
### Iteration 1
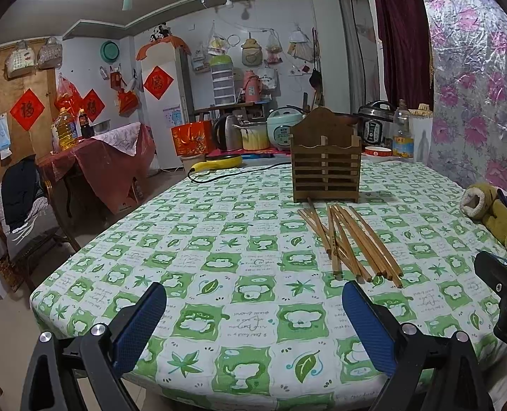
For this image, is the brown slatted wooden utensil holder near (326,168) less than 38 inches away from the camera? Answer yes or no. Yes.
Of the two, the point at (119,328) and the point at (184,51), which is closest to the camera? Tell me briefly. The point at (119,328), it seems.

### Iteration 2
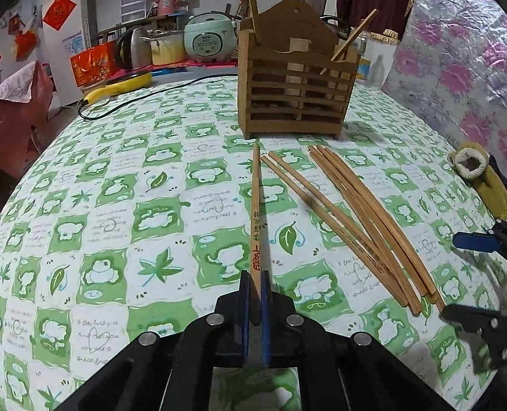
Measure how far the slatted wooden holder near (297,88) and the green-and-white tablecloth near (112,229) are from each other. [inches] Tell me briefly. Straight line: 10 inches.
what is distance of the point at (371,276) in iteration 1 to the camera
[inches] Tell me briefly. About 8 inches.
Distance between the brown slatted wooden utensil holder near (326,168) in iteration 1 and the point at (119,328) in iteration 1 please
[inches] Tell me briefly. roughly 17 inches
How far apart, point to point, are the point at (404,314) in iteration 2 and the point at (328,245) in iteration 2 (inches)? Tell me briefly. About 3 inches.
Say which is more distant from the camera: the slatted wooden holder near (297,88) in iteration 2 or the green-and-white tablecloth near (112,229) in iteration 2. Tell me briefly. I'd go with the slatted wooden holder.
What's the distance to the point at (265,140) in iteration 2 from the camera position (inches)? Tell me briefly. Maybe 10 inches.
